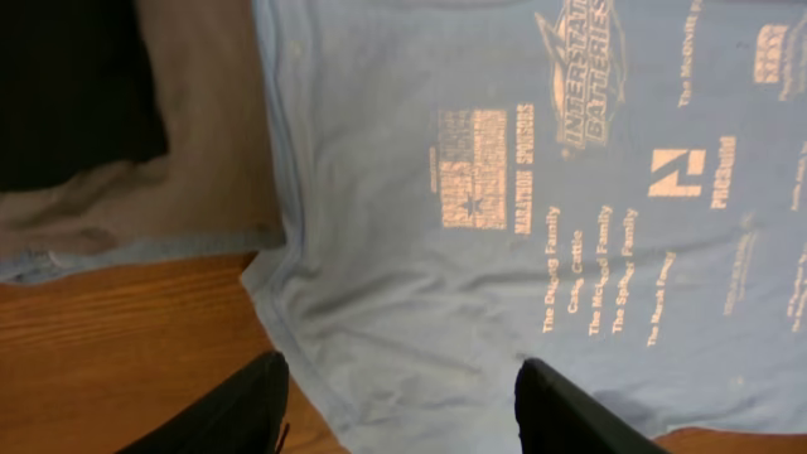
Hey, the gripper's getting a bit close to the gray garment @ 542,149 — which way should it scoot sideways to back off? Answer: left
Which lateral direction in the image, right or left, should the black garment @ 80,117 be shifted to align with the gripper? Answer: right
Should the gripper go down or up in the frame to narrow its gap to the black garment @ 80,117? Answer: up
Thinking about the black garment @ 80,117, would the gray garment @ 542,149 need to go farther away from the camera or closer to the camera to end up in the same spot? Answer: closer
